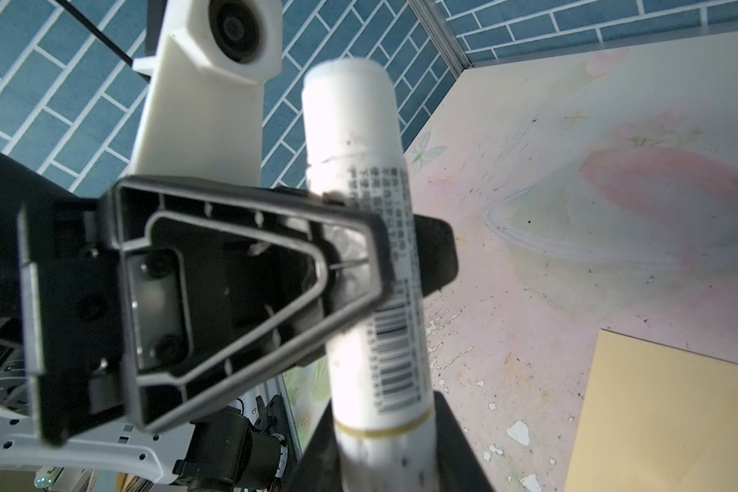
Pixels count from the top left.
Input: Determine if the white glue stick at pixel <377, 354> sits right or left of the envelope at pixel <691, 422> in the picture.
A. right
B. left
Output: B
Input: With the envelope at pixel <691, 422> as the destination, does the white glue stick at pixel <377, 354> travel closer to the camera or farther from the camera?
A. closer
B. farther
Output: B
